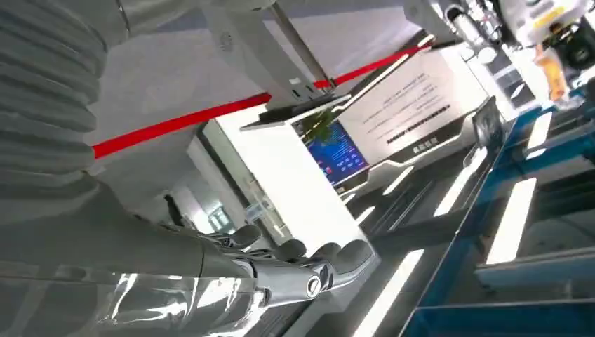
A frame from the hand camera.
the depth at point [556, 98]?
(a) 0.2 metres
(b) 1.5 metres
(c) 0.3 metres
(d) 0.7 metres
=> b
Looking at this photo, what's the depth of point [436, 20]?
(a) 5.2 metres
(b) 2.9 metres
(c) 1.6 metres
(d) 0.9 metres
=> b
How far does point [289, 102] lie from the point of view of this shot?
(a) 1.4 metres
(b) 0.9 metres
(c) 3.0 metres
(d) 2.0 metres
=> a
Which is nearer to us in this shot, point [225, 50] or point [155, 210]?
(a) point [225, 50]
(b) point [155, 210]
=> a
